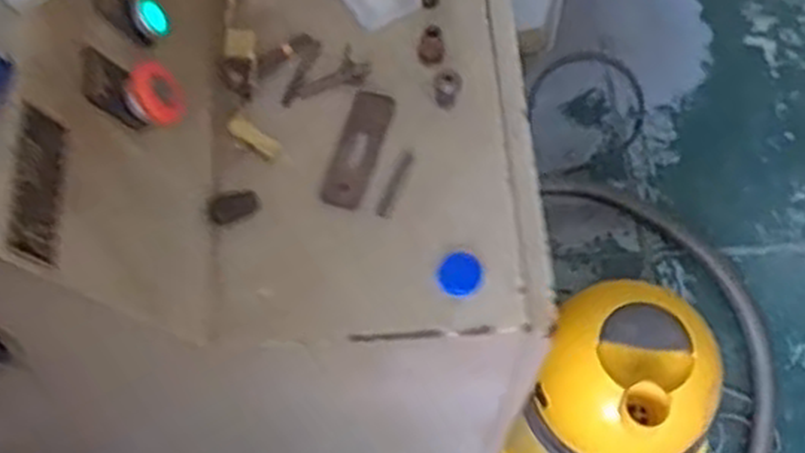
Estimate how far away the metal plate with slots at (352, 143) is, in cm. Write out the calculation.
Endpoints: (379, 93), (336, 208)
True size ≈ 9.0 cm
Size in the image = √((379 - 336)² + (208 - 93)²) = 123 px
Focal length ≈ 900 px
Depth = focal length · true size / size in the image = 900 · 9.0 / 123 = 65.9 cm
